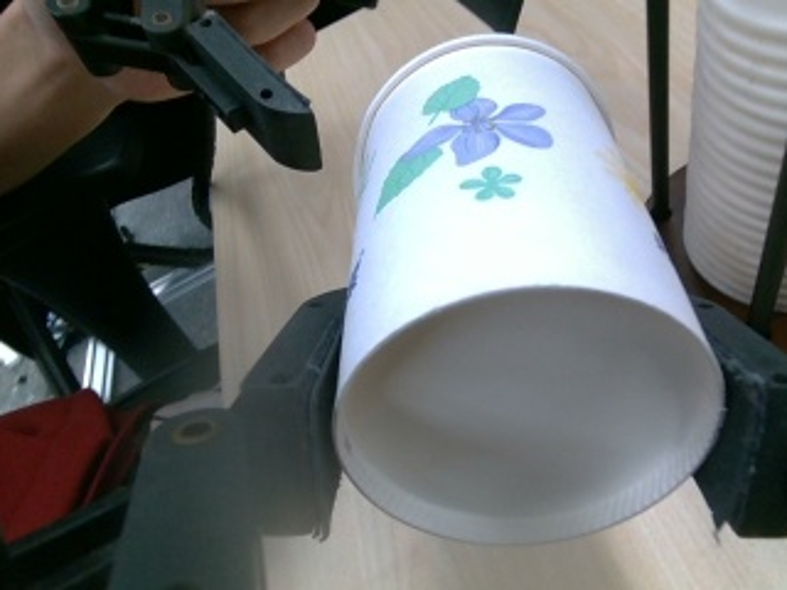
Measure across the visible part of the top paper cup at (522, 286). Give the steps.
True span ≈ 4.2 cm
Edge pixels: (340, 369), (652, 228)
Span in pixels = √((652 − 340)² + (369 − 228)²) = 342 px
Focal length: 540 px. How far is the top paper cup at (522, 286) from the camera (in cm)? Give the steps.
Distance from the camera = focal length × true span / span in pixels = 540 × 4.2 / 342 = 6.6 cm
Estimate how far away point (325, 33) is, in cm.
45.1
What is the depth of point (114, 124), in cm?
36.3
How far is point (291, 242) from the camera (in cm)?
30.3
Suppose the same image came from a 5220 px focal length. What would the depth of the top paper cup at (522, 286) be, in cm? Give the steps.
Distance from the camera = focal length × true span / span in pixels = 5220 × 4.2 / 342 = 64.1 cm
